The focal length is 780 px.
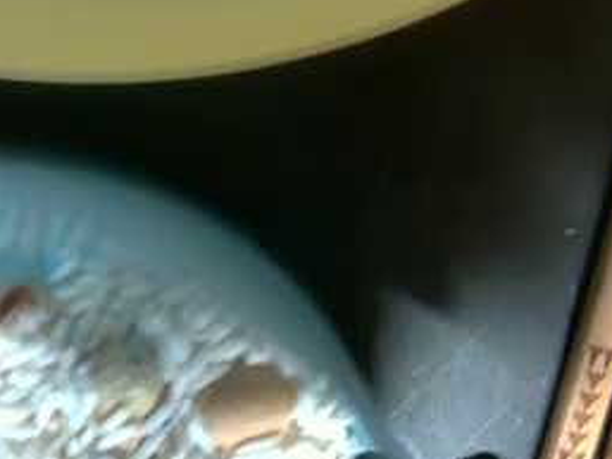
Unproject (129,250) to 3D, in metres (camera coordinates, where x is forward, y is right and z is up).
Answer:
(0.108, -0.023, -0.003)

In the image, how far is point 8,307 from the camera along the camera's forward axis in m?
0.107

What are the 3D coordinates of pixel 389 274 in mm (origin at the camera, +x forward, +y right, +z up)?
(114, 13, -7)

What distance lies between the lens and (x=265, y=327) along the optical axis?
0.109m

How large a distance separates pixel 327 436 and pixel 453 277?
0.029 m

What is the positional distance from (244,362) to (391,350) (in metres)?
0.024

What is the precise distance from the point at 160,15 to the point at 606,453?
92 millimetres

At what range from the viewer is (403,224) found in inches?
4.39

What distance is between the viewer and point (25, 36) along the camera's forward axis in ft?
0.298

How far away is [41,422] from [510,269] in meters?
0.068

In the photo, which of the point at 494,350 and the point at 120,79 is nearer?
the point at 120,79

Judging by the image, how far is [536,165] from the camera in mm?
108

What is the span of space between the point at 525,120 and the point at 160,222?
0.053 metres

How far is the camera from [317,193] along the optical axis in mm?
111

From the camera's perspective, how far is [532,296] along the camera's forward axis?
0.114 metres

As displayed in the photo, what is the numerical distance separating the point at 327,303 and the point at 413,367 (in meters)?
0.017

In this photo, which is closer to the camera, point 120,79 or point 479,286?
point 120,79

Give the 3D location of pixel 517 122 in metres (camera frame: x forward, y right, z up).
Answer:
(0.106, 0.030, 0.015)

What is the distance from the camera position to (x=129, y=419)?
10.8 centimetres

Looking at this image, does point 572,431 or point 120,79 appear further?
point 572,431

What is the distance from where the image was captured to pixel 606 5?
99 millimetres
